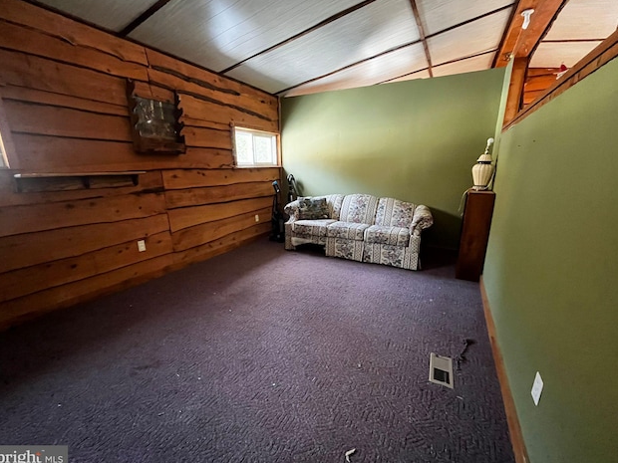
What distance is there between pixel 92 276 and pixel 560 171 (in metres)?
3.37

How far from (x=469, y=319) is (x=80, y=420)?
8.41 feet

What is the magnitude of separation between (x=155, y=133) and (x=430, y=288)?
323 cm

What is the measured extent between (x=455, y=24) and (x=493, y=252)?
2.26 m

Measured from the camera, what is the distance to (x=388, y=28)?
8.34ft

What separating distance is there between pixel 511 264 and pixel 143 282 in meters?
3.27

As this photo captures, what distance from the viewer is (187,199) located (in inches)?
124

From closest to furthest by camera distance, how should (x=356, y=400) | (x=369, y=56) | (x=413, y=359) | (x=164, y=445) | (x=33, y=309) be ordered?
(x=164, y=445), (x=356, y=400), (x=413, y=359), (x=33, y=309), (x=369, y=56)

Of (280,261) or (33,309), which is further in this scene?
(280,261)

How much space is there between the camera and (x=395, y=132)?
12.6ft

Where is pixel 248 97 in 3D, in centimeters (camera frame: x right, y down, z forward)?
(-90, -201, 389)

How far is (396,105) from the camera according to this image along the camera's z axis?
12.3 feet

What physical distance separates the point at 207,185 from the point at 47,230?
1.63m

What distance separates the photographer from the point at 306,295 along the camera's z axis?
251 cm

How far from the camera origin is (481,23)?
8.50ft

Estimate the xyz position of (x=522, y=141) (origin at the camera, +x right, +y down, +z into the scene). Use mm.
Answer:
(1429, -600, 1737)

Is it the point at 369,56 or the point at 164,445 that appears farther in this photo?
the point at 369,56

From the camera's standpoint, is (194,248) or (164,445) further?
(194,248)

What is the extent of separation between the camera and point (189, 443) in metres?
1.17

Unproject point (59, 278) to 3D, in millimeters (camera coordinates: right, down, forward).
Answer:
(-2098, 393, 2183)

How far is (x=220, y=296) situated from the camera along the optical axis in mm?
2497

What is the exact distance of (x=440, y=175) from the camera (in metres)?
3.66

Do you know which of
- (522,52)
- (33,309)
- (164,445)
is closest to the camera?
(164,445)
